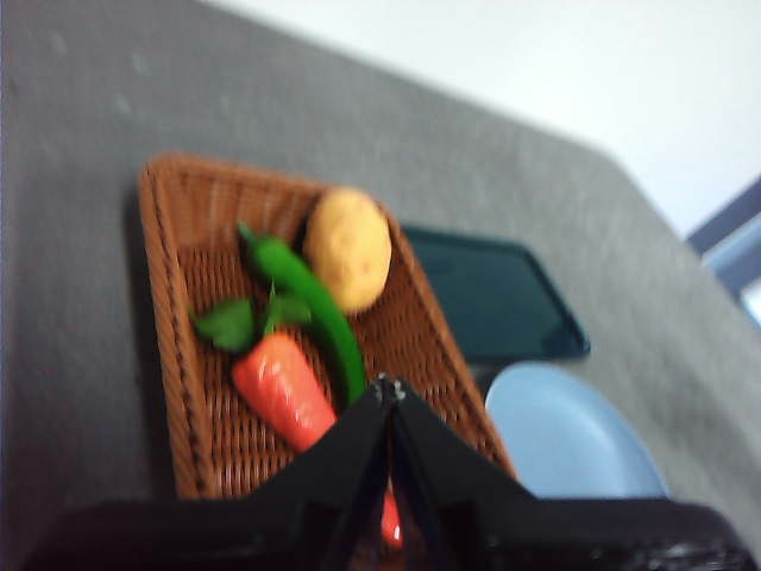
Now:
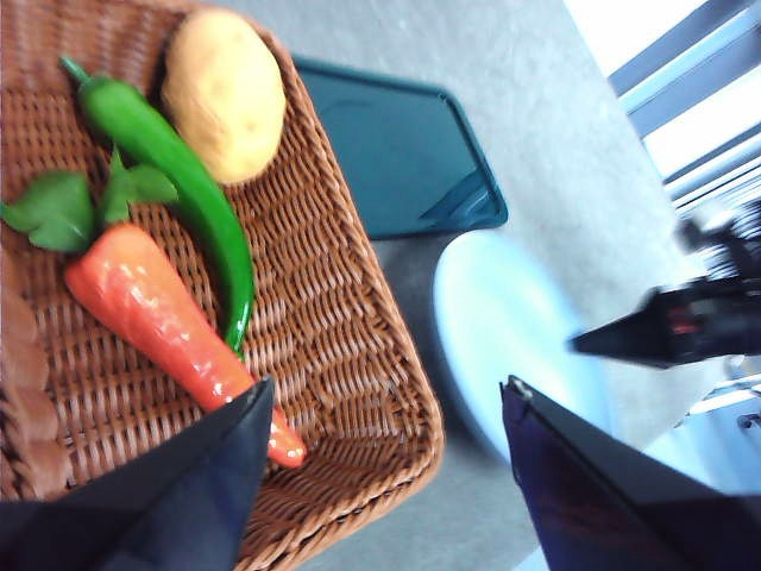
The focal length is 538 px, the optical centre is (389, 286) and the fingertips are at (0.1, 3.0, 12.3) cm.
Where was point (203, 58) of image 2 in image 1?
[334, 222]
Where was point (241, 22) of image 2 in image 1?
[362, 197]
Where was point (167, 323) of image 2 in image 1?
[303, 409]
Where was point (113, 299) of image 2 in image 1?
[266, 387]
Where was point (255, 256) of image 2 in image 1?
[366, 368]
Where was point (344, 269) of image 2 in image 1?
[439, 378]
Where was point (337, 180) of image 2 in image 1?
[432, 308]
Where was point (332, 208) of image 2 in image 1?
[428, 330]
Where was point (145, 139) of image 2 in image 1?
[291, 277]
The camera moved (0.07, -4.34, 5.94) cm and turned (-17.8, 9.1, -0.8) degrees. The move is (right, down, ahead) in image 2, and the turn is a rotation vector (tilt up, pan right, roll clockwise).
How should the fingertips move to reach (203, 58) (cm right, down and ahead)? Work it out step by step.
In image 1: (334, 222)
Lens distortion: small, but the point shifts too little to triangulate reliably
Estimated depth: about 28.2 cm
Right of the camera: about -9.6 cm
Down from the camera: about -11.8 cm
Offset = (right, down, depth) - fingertips = (-9.6, -11.8, 28.2) - (0.1, 3.0, 12.3) = (-9.7, -14.8, 15.9) cm
If I closed now, would that point be between the fingertips? no
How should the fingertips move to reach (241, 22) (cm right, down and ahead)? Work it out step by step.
In image 1: (362, 197)
Lens distortion: small, but the point shifts too little to triangulate reliably
Estimated depth: about 30.3 cm
Right of the camera: about -8.2 cm
Down from the camera: about -14.8 cm
Offset = (right, down, depth) - fingertips = (-8.2, -14.8, 30.3) - (0.1, 3.0, 12.3) = (-8.3, -17.8, 18.0) cm
If I closed now, would that point be between the fingertips? no
